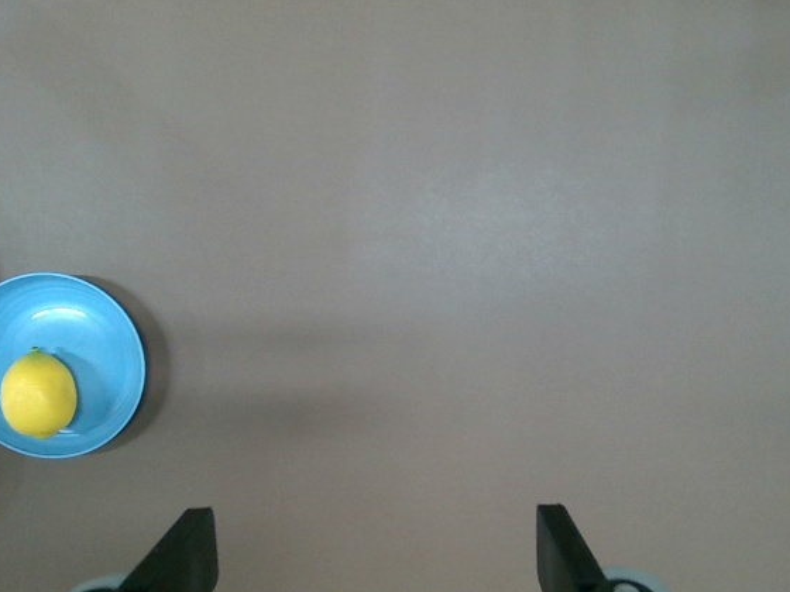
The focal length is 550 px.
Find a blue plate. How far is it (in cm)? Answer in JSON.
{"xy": [99, 330], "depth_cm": 57.9}
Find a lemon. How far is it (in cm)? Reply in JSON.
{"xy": [38, 396], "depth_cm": 52.8}
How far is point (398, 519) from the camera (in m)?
0.613
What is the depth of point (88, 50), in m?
0.565
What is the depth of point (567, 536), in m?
0.128
